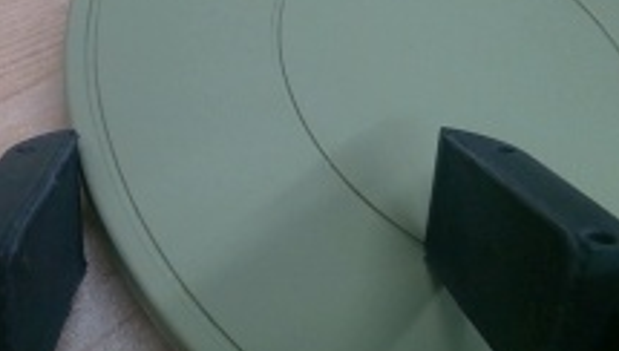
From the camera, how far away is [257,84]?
102 millimetres

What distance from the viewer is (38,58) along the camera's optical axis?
11.4 centimetres

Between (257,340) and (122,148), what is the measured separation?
33mm

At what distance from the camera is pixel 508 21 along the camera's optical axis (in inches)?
5.45

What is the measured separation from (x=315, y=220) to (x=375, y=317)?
0.016 metres

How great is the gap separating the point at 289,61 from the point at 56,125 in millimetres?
45

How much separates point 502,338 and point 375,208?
26 millimetres

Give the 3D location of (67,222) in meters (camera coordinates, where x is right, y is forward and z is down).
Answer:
(-0.032, 0.079, 0.006)

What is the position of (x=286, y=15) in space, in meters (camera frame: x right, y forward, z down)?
(-0.004, 0.113, -0.029)

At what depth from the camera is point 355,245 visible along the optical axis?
9.6 centimetres

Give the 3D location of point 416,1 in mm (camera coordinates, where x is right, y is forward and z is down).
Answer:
(21, 130, -35)

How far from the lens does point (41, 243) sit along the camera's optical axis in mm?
70

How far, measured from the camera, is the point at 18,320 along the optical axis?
64mm

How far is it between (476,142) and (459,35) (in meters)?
0.044

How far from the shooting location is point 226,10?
0.108m

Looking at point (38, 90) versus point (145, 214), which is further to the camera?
point (38, 90)

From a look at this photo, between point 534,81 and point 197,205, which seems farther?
point 534,81

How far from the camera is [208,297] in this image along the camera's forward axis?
0.277 feet

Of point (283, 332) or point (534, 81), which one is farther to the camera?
point (534, 81)

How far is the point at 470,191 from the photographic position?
8.8cm
